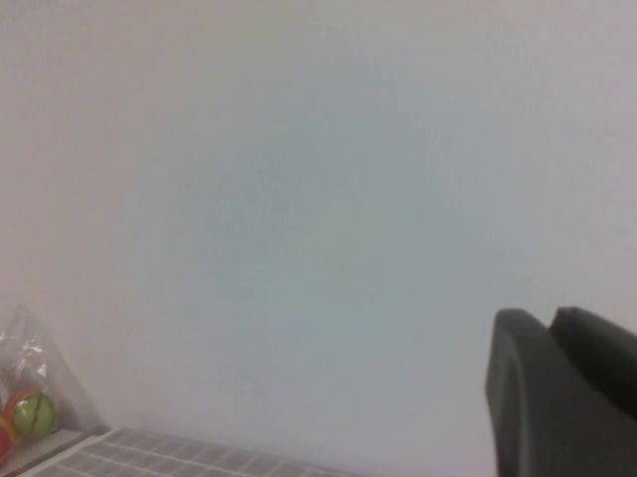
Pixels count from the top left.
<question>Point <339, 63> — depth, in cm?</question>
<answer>54.7 centimeters</answer>
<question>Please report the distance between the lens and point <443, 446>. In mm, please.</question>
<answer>598 millimeters</answer>
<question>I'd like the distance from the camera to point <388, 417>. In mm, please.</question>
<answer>628 millimeters</answer>
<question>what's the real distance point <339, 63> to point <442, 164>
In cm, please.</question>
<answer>13.2 centimeters</answer>
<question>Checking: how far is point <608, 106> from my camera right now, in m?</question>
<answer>0.433 meters</answer>
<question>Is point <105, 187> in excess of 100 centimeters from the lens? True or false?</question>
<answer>false</answer>
